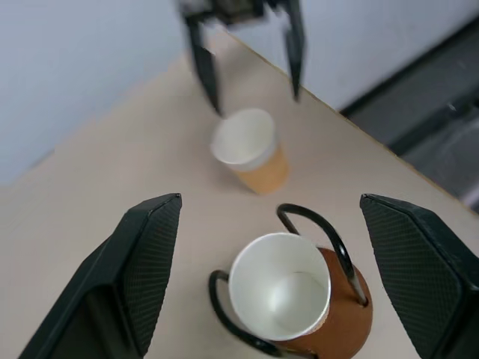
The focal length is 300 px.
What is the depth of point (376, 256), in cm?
9.6
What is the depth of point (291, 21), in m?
0.214
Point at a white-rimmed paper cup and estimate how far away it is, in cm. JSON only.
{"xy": [245, 143], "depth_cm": 30.8}
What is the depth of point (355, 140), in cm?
34.5
